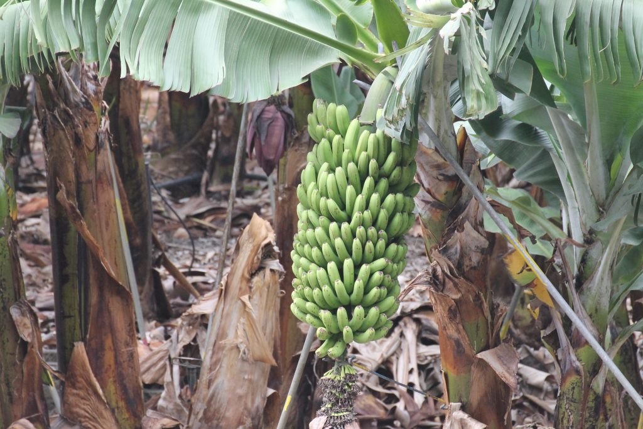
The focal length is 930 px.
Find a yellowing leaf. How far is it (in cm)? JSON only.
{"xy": [526, 276], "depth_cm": 366.1}
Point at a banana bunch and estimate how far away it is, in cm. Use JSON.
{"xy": [350, 229], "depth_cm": 300.3}
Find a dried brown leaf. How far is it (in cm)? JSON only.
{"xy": [85, 233], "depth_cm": 394.9}
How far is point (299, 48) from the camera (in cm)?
331.9
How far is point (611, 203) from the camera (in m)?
3.53
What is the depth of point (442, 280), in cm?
346.1
